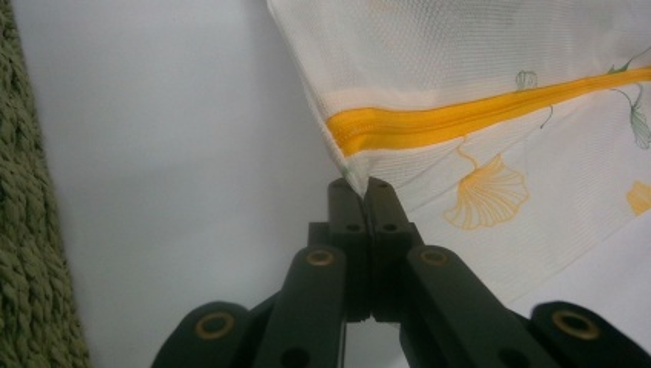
Operator: Where along the depth axis is the spot at column 125, row 232, counting from the camera (cm)? Use a full sentence.
Robot: The range from the camera to the spot at column 125, row 232 is 12.6 centimeters.
Operator: Say the depth of the spot at column 221, row 16. Use cm. Use a full sentence.
Robot: From the lens, the spot at column 221, row 16 is about 16.4 centimeters away.
Operator: Find the depth of the spot at column 478, row 138. Use cm. Use a full sentence.
Robot: Relative to the camera, the spot at column 478, row 138 sits at a depth of 18.9 centimeters.
